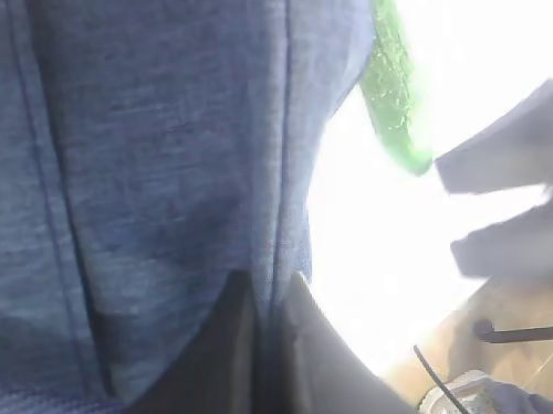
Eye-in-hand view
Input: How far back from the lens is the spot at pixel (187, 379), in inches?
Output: It's roughly 3.1 in from the lens.
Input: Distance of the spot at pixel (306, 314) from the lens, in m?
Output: 0.098 m or so.
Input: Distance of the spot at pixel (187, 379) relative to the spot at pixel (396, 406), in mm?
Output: That's roughly 29 mm.
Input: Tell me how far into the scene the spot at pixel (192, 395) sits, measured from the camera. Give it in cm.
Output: It's roughly 7.5 cm from the lens.
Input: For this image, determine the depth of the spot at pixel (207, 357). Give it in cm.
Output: Somewhere near 8.5 cm.
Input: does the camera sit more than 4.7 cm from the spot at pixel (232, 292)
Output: Yep
